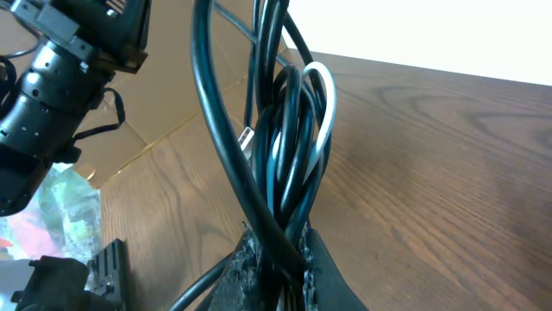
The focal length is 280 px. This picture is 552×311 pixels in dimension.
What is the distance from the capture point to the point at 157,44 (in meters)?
0.83

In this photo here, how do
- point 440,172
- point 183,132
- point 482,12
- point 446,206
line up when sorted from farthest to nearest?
1. point 183,132
2. point 482,12
3. point 440,172
4. point 446,206

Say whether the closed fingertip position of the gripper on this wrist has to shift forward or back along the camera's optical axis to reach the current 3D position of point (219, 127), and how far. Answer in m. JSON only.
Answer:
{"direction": "back", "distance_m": 0.020}

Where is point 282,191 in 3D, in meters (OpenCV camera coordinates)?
(0.003, 0.013, 0.096)

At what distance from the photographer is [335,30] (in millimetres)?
752

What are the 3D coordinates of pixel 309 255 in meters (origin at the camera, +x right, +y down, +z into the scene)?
(0.010, 0.029, 0.082)

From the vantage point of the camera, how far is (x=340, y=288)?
63mm

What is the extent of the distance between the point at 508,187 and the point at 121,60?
1.521 ft

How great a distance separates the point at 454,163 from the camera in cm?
40.8

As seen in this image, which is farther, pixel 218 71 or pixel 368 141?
pixel 218 71

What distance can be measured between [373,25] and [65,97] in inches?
24.32

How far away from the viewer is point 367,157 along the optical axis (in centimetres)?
48.9

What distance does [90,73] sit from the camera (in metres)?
0.24

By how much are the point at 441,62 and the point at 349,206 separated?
360 mm

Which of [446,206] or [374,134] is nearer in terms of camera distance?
[446,206]

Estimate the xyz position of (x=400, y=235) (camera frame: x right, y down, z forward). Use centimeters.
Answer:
(16.9, 10.8, 37.0)

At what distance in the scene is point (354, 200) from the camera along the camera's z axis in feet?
1.44

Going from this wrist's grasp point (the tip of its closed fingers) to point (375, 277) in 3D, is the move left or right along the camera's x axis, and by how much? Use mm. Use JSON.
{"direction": "right", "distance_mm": 127}

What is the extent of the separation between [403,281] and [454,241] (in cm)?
7.9

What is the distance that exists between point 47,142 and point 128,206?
1.750 feet

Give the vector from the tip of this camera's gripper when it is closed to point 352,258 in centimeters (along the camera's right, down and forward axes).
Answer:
(10.7, 10.6, 28.1)

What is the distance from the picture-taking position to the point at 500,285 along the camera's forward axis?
0.29 metres

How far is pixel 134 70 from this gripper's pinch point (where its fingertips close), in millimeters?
257

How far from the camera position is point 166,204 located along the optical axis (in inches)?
25.92

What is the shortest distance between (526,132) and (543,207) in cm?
12.6

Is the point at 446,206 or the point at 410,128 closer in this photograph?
the point at 446,206

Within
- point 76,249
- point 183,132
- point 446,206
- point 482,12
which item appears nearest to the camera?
point 446,206
